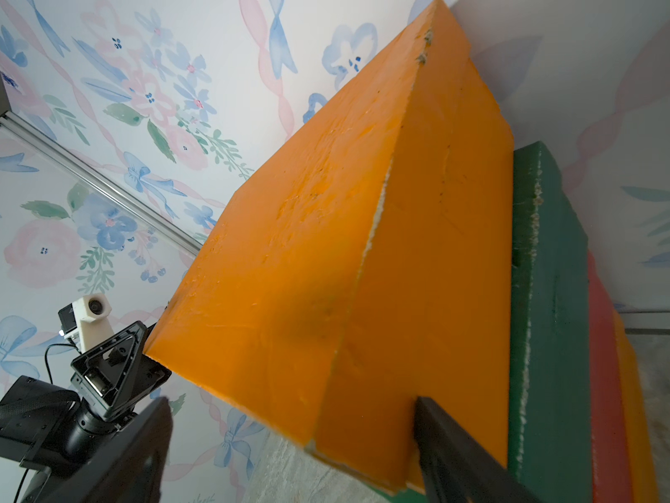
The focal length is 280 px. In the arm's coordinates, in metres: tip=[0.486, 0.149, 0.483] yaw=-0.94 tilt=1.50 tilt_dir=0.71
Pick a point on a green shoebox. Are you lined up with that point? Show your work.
Green shoebox: pixel (546, 304)
Spot straight below the gripper: (301, 412)
Offset right in the image: about 0.086 m
Offset up in the image: about 0.074 m
Image right, in the arm's axes = (cos(yaw), sin(yaw)) = (cos(-0.94), sin(-0.94)) = (0.590, -0.808)
Image up, in the arm's axes = (-sin(yaw), cos(yaw)) = (0.808, 0.590)
Move = offset right * image right + offset up * image up = 0.086 * (0.590, -0.808) + 0.074 * (0.808, 0.590) = (0.111, -0.026) m
Goal = tip + move = (0.486, 0.149) + (0.111, -0.026) = (0.597, 0.123) m
Distance to move = sqrt(0.111^2 + (-0.026)^2) = 0.114 m
Lined up (within 0.02 m)? 0.114 >= 0.02, so no
